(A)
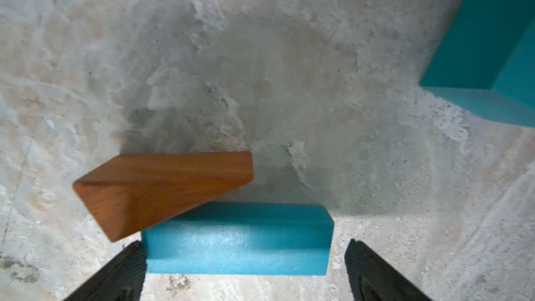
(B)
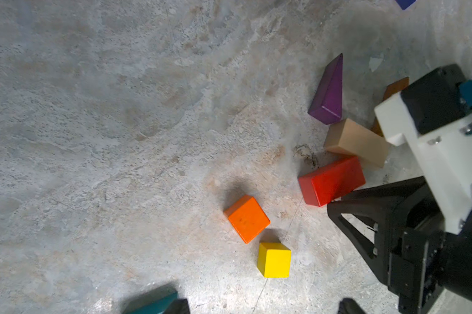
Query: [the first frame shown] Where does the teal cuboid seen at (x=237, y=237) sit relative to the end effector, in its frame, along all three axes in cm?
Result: Left 0.4 cm, then up 1.1 cm, then forward 0.2 cm.
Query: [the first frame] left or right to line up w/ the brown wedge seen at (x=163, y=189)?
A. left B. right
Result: A
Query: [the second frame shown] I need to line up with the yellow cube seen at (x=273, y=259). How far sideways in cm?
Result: Right 1.2 cm.
